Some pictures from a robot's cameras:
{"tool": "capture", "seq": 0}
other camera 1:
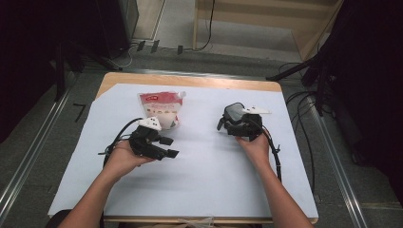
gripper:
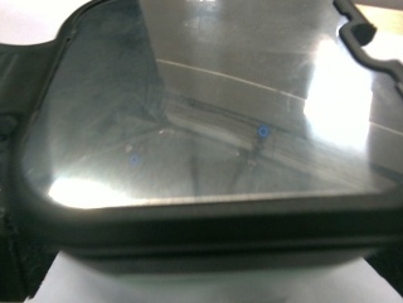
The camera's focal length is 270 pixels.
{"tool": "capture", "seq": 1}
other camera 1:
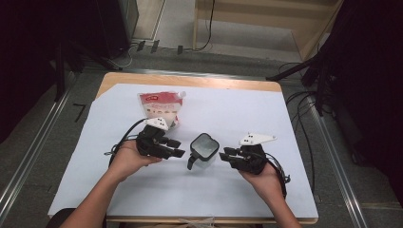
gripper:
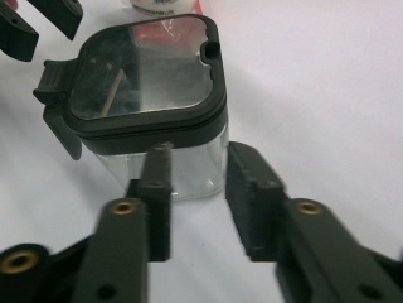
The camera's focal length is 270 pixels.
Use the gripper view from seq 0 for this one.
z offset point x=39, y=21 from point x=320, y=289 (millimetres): 127
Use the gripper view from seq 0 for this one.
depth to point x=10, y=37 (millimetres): 221
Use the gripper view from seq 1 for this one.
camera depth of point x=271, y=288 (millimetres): 150
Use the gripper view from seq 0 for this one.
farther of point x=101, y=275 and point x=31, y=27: point x=31, y=27
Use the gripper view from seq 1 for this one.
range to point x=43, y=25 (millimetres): 315
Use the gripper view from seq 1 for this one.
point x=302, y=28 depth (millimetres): 259
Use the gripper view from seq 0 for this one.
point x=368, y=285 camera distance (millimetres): 110
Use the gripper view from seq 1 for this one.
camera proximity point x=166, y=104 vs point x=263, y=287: point x=166, y=104
